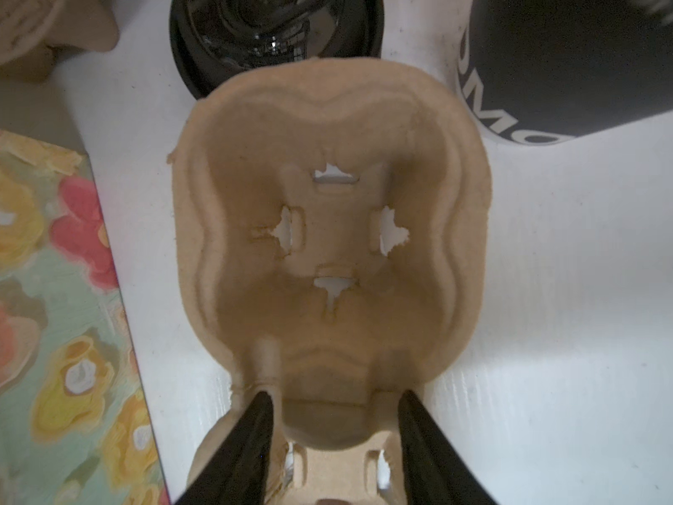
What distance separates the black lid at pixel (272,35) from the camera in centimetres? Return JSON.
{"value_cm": 10.8}
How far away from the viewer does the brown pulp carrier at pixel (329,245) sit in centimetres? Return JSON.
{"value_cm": 12.3}
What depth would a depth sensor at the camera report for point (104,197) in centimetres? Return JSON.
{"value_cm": 14.8}
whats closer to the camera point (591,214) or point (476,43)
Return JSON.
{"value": "point (476,43)"}
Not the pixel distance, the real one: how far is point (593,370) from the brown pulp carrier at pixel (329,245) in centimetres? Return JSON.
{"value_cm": 13.5}
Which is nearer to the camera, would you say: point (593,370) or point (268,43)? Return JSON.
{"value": "point (268,43)"}
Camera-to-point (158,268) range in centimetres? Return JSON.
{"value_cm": 14.8}
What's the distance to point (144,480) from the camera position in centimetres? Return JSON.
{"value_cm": 14.2}
